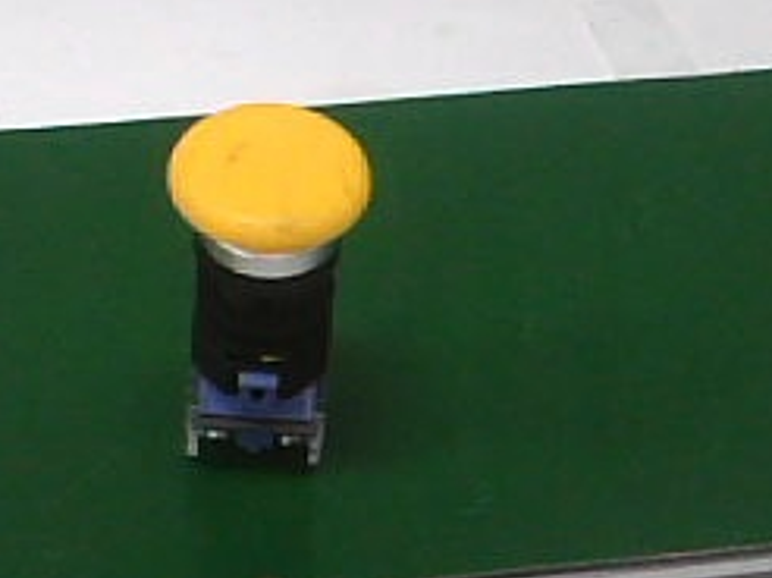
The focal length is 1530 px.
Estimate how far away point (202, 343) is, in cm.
30.5
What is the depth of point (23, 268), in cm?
37.0
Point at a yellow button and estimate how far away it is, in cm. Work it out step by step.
Location: (274, 180)
Endpoints: (171, 179), (368, 179)
Size in pixels = 368 − 171 = 197 px
Real size ≈ 3.6 cm
Distance = focal length × real size ÷ size in pixels = 1530 × 3.6 ÷ 197 = 28.0 cm
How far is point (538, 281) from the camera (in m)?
0.373
